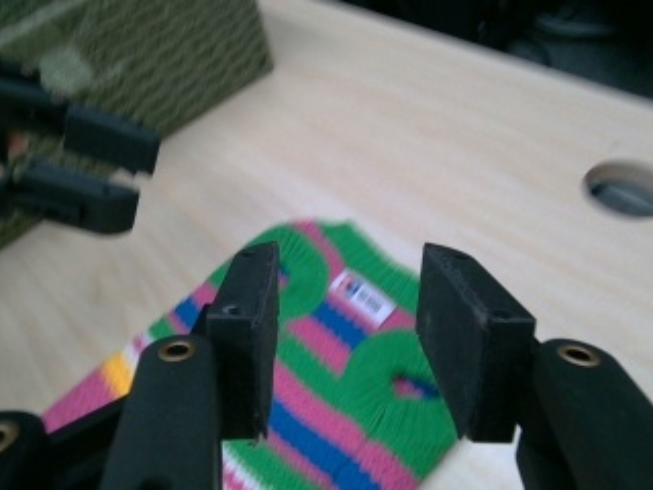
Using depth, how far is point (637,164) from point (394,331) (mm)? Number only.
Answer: 197
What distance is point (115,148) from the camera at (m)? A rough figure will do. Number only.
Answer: 0.20
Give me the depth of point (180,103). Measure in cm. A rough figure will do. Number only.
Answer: 37
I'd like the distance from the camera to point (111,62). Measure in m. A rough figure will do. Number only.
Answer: 0.32
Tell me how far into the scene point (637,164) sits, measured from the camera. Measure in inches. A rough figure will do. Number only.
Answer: 11
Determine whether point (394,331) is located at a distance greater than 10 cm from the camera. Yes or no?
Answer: yes
